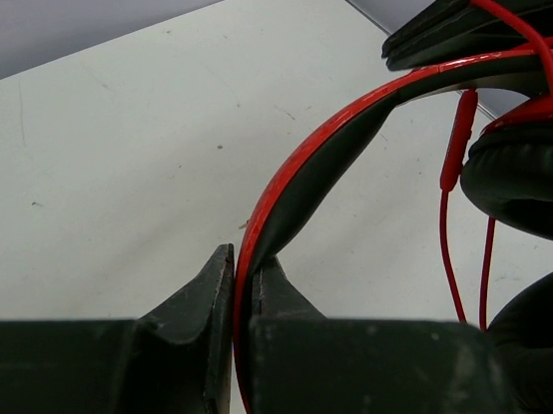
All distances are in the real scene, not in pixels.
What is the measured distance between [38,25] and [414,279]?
1.711ft

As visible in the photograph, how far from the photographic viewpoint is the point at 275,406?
3.0cm

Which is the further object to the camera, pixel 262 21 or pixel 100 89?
pixel 262 21

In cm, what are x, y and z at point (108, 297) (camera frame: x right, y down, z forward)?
(-15.7, 8.5, 35.8)

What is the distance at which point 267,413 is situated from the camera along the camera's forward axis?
0.097 feet

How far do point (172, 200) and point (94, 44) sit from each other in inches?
10.26

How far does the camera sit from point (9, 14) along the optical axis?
1.347 ft

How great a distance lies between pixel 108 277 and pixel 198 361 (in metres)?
0.345

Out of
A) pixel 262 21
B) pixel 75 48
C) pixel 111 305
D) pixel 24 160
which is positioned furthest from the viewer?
pixel 262 21

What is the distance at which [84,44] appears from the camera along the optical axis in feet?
1.646

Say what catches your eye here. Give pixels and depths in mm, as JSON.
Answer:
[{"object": "headband", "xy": [295, 183], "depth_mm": 119}]

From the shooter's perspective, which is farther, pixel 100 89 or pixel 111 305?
pixel 100 89

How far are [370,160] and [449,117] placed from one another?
178 millimetres

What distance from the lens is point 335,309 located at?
408 millimetres

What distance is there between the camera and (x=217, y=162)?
460 mm

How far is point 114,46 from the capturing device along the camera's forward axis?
50.7 cm

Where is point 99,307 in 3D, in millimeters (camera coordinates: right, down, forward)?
(-163, 93, 352)

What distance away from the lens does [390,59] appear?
181mm
